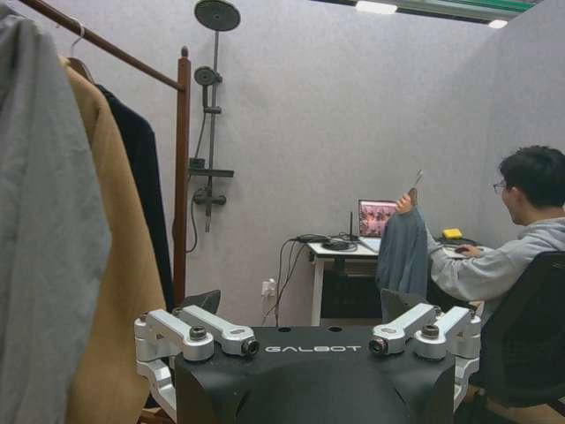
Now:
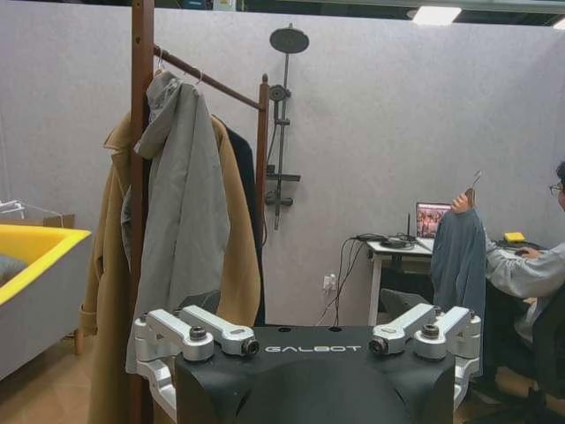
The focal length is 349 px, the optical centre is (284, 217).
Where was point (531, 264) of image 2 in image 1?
[478, 264]
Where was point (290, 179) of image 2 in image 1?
[222, 175]
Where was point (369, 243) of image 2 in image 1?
[310, 244]
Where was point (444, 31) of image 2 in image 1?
[383, 20]
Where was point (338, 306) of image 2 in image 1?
[278, 313]
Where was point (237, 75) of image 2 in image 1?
[158, 54]
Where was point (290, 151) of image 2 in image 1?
[223, 143]
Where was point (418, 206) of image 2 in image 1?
[361, 203]
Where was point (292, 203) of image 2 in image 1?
[225, 202]
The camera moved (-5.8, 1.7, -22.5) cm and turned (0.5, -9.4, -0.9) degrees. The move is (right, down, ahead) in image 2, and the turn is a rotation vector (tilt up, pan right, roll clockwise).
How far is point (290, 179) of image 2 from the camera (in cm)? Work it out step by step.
Match in image 1: (222, 175)
Lens distortion: small
With the camera's turn undone = (222, 175) rotated by (-0.5, 9.4, 0.9) degrees = (281, 178)
Disparity in x = 281 − 290 = -9 px, too small to triangulate
Depth ≈ 231.0 cm
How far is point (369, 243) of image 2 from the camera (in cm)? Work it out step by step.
Match in image 1: (310, 244)
Lens distortion: small
With the camera's turn undone = (310, 244) rotated by (-0.5, 9.4, 0.9) degrees = (368, 249)
Disparity in y = 249 − 243 = 6 px, too small to triangulate
Depth ≈ 210.3 cm
